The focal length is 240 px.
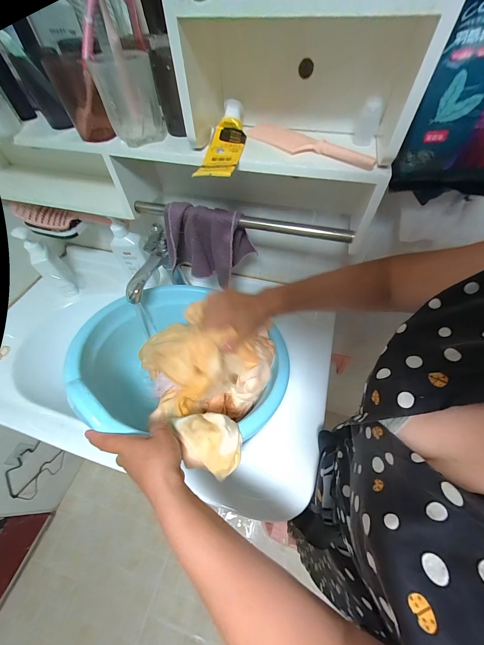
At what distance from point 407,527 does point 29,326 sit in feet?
2.534

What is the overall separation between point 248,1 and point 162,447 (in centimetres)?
45.2

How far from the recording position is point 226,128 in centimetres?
34.6

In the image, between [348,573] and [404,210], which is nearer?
[348,573]

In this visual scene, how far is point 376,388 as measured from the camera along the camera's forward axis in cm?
21.7

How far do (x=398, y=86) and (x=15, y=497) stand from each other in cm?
138.2

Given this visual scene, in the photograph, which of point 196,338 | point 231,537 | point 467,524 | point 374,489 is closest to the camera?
point 467,524

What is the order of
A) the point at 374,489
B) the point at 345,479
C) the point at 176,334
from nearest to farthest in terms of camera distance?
the point at 374,489, the point at 345,479, the point at 176,334

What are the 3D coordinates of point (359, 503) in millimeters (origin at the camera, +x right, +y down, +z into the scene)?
(90, 140, 189)

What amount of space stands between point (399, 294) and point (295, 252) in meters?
0.244

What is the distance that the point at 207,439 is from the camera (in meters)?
0.332

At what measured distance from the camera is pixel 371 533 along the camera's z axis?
0.160 m

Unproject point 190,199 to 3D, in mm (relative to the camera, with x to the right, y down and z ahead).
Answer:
(-110, -260, 515)

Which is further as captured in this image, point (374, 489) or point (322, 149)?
point (322, 149)

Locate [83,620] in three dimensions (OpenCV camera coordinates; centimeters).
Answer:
(-55.2, 103.7, 84.6)

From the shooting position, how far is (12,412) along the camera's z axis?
0.474m

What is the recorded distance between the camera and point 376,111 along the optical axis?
297 millimetres

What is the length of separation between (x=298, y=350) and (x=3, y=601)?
1.339m

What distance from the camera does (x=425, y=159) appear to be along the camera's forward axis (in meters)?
0.272

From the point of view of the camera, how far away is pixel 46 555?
90.8 centimetres

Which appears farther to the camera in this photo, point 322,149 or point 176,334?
point 176,334

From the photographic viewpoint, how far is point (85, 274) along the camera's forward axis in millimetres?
711

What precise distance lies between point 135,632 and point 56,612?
287 mm
